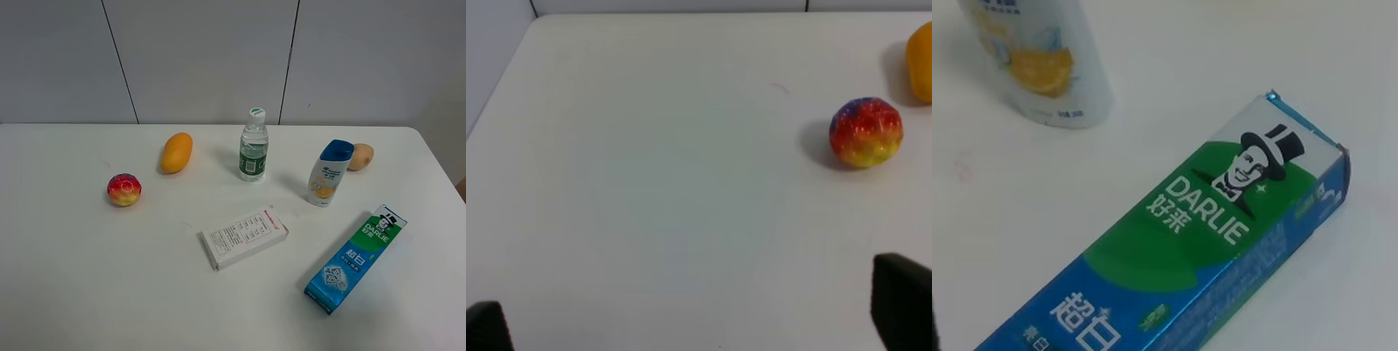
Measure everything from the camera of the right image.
Find the left/right offset of the blue-green toothpaste box at x=1152, y=303 relative to the tips of the gripper.
Answer:
Left: 4.5cm
Would the blue-green toothpaste box at x=1152, y=303 remain out ahead of the end effector after it moves 43cm forward?
Answer:
No
